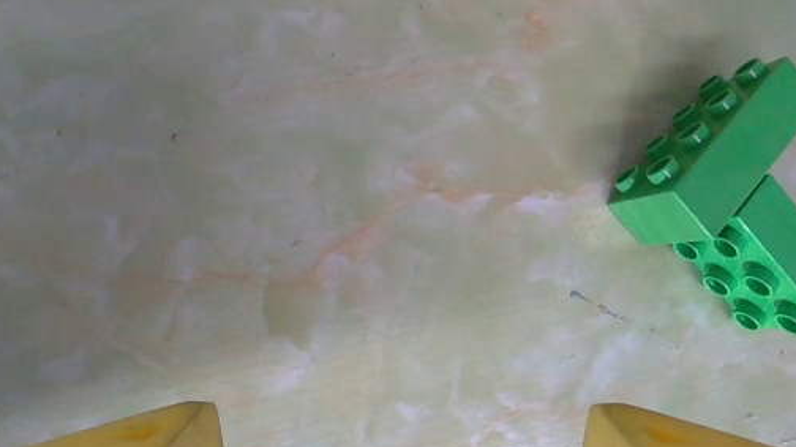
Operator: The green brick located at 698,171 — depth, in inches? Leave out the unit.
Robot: 6.9
